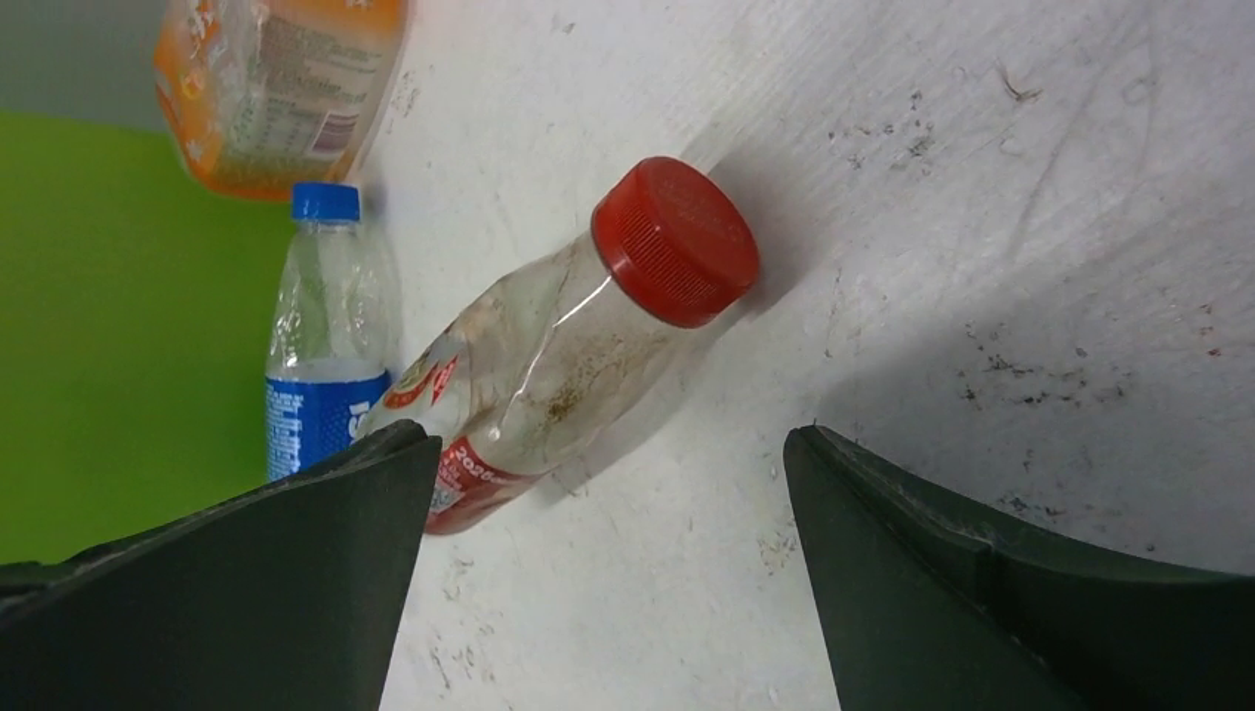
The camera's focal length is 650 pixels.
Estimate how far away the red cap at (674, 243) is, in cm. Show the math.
True size ≈ 3.8 cm
Edge pixels: (616, 185), (732, 301)
Apparent size = √((732 − 616)² + (301 − 185)²) = 164 px
Distance from the camera = focal length × true size / apparent size = 650 × 3.8 / 164 = 15.1 cm
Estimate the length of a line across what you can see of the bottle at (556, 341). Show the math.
True size ≈ 5.3 cm
Edge pixels: (501, 279), (621, 413)
Apparent size = √((621 − 501)² + (413 − 279)²) = 180 px
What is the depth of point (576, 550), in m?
0.24
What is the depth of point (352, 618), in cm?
10.3
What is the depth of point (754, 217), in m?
0.16
